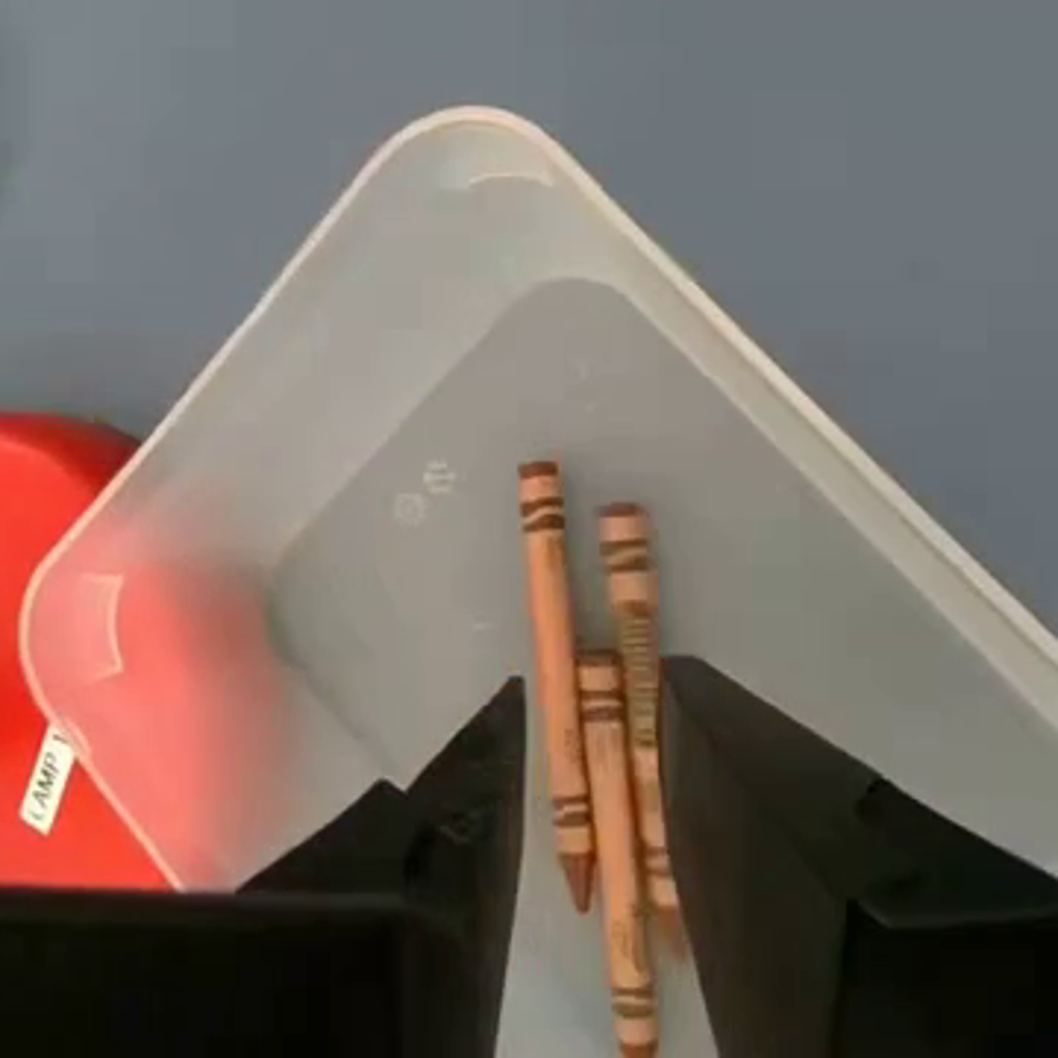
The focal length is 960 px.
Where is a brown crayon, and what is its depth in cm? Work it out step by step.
Pixel: (539, 474)
Edge pixels: (537, 462), (578, 910)
Size in the image = √((578 − 537)² + (910 − 462)²) = 450 px
Actual size ≈ 9.4 cm
Distance from the camera = focal length × actual size ÷ size in the image = 960 × 9.4 ÷ 450 = 20.1 cm
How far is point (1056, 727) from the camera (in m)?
0.17
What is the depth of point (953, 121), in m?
0.18
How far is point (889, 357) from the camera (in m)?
0.18
